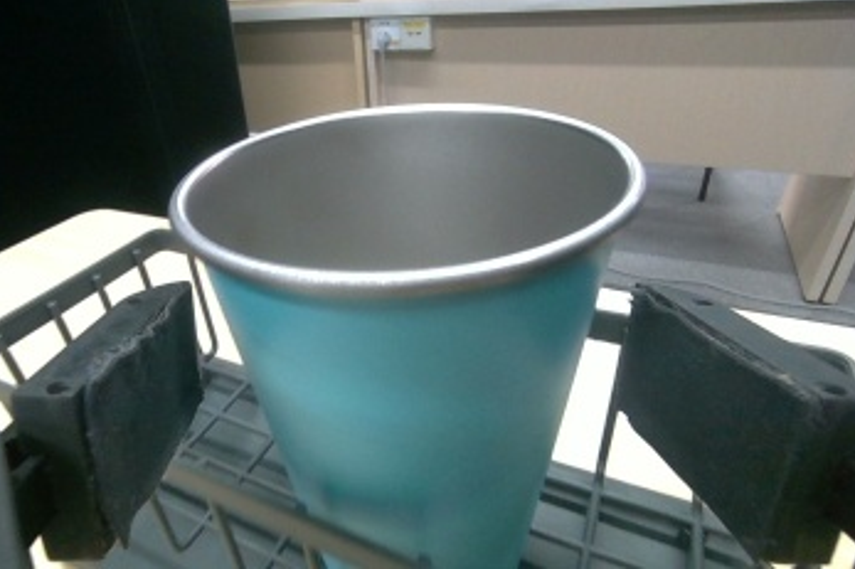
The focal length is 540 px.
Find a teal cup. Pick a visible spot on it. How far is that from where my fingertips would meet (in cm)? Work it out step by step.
Where the fingertips would meet: at (401, 304), depth ≈ 11.2 cm
Teal cup: at (397, 230), depth ≈ 15.6 cm
Ahead = object depth - fingertip depth = 15.6 - 11.2 = 4.4 cm
Right of the fingertips ≈ 0.2 cm
Down from the fingertips ≈ -1.9 cm
Total distance = sqrt(ahead^2 + right^2 + down^2) = sqrt(4.4^2 + 0.2^2 + (-1.9)^2) = 4.8 cm
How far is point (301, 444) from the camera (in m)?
0.10
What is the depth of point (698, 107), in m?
1.28
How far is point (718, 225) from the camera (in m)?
1.75
